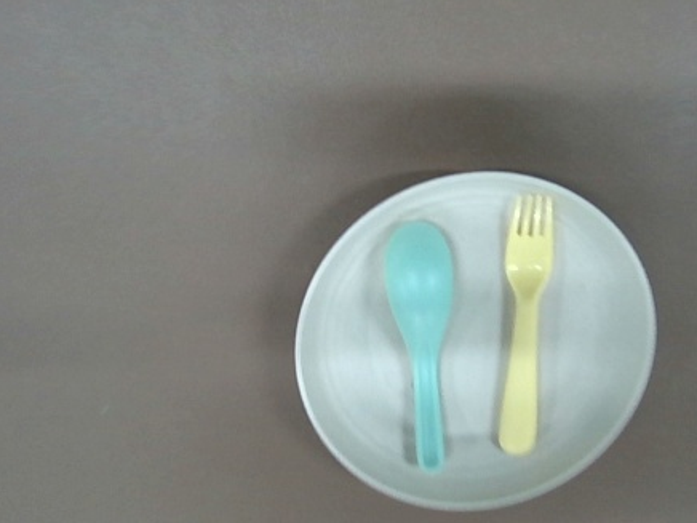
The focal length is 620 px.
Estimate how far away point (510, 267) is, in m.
0.34
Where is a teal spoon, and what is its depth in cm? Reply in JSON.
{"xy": [419, 263], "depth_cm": 32.1}
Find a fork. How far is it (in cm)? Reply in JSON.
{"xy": [529, 239], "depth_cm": 33.1}
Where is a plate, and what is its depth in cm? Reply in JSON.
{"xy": [597, 327], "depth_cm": 35.9}
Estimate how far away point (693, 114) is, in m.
0.33
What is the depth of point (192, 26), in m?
0.28
